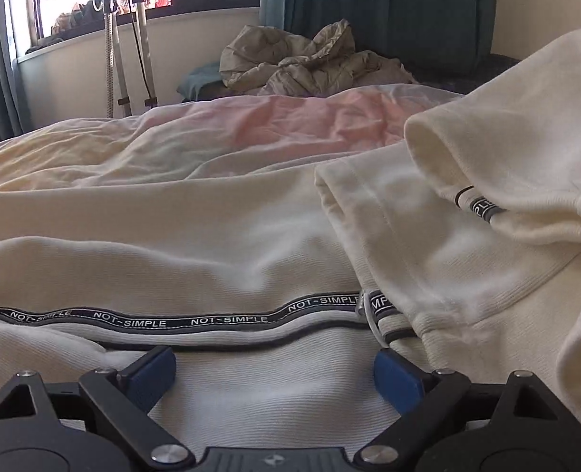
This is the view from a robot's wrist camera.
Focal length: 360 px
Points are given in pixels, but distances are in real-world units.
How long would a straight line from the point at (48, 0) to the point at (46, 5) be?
0.1ft
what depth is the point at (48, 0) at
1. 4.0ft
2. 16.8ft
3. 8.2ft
1. 4.0ft
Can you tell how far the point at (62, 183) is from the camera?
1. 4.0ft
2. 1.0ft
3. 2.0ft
2. 1.0ft
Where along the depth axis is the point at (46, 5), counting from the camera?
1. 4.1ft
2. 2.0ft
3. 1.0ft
1. 4.1ft
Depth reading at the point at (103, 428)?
0.2ft
